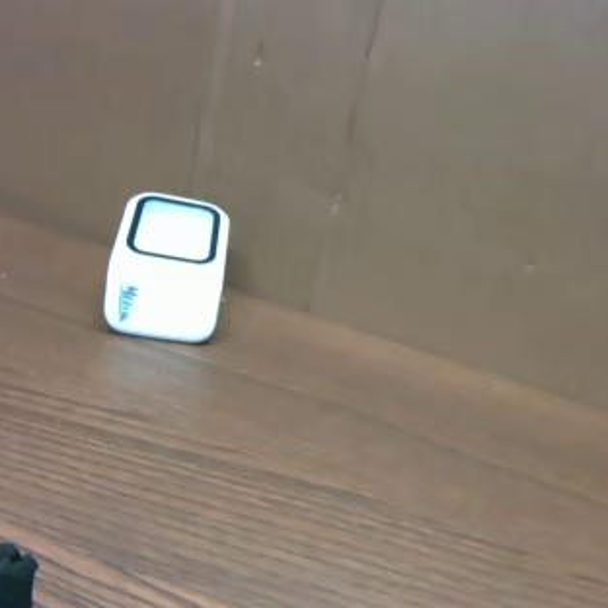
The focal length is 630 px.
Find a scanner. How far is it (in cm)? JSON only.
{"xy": [166, 271], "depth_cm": 50.5}
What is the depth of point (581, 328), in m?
0.602
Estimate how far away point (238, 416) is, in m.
0.455
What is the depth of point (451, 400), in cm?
56.0
